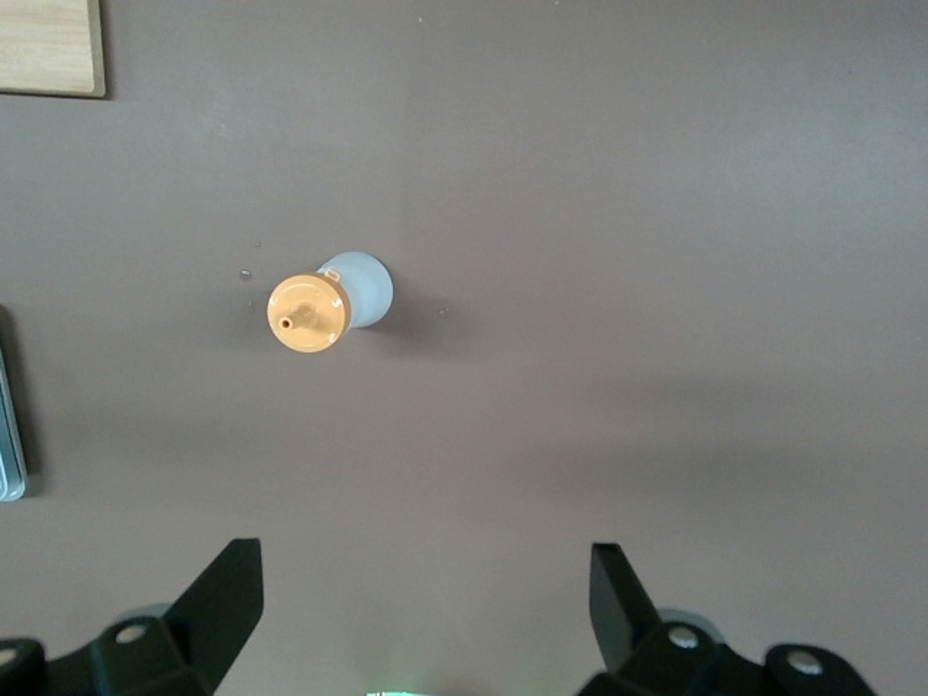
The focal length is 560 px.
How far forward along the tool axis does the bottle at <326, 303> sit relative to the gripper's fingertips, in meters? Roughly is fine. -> 0.22 meters.
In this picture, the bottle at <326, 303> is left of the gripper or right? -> Left.
